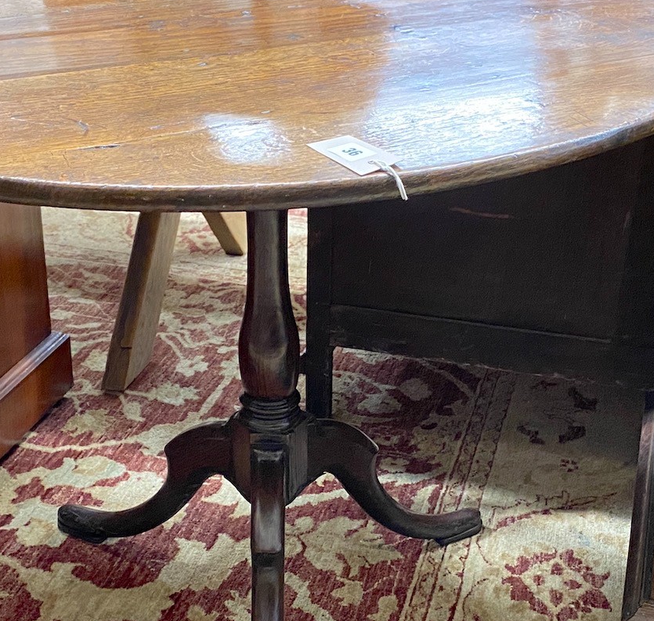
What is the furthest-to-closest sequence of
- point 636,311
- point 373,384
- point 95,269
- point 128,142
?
point 95,269
point 373,384
point 636,311
point 128,142

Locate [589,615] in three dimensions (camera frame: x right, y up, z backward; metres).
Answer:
(0.34, -0.40, -1.48)

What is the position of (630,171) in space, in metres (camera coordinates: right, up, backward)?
(0.43, 0.19, -1.63)

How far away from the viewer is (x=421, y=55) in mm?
1091

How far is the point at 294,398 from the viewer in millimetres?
1386

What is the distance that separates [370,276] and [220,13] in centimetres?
66

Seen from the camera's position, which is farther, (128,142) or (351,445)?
(351,445)

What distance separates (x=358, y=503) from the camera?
157 centimetres

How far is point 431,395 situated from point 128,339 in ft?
1.83

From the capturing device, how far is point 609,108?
929 mm

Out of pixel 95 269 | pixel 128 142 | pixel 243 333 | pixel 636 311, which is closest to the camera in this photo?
pixel 128 142

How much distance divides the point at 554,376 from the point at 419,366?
1.41ft

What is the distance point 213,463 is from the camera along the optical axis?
150 cm

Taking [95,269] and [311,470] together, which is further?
[95,269]

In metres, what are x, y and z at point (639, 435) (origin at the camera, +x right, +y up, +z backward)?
(0.53, -0.21, -1.92)

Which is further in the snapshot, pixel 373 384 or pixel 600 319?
pixel 373 384

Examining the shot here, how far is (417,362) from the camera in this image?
218 centimetres

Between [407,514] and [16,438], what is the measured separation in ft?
2.24

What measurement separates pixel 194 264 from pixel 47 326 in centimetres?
70

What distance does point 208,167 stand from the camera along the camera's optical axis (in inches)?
32.2

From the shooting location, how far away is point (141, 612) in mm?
1458

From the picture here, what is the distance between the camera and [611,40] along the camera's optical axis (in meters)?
1.11

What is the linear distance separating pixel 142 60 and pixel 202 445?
59cm
